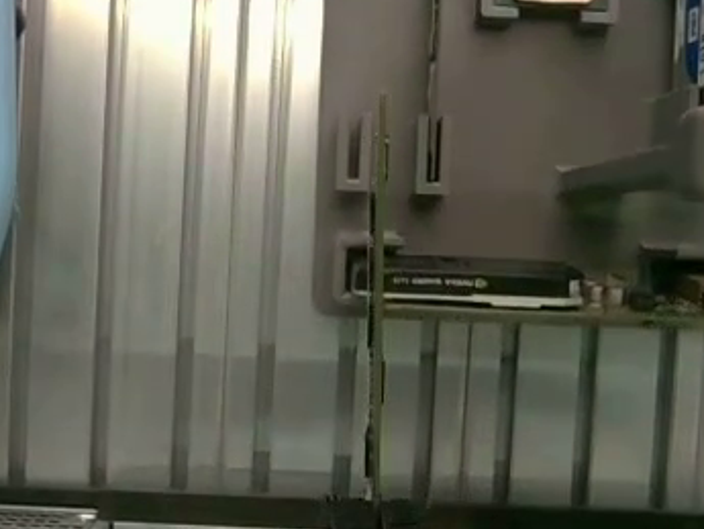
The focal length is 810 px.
Taking depth into account, pixel (682, 29) and pixel (139, 399) are 31.1 cm apart.
Taking depth into account, pixel (535, 121) and pixel (84, 450) are 27.0 cm apart.
Taking depth into account, pixel (688, 248) and pixel (209, 148) are 22.7 cm apart.
The depth of pixel (682, 29) is 37.6 cm.
